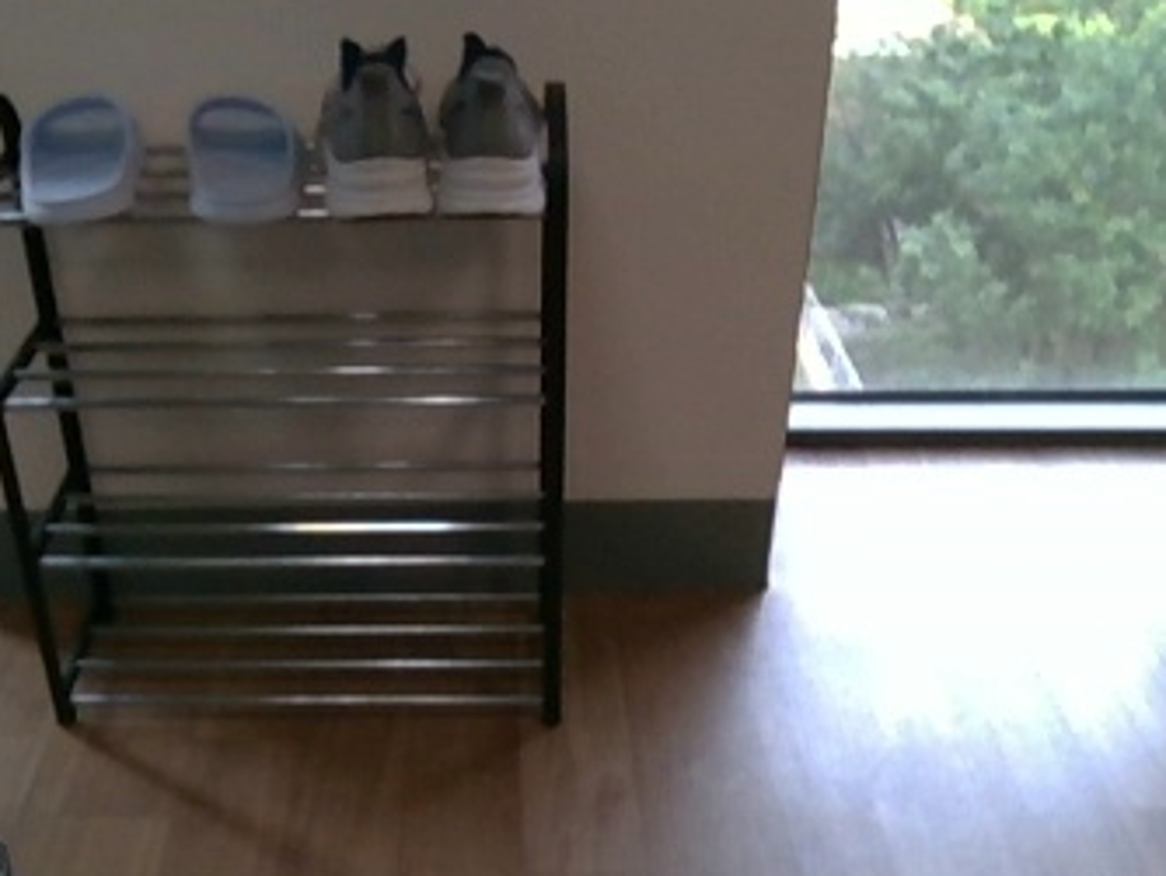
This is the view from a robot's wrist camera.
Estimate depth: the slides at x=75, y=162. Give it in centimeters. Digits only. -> 119.3
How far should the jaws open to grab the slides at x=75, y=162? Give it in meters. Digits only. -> 0.102
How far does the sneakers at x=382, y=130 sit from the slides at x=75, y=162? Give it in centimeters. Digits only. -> 26.7
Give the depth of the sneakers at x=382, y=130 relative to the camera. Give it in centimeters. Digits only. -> 117.5
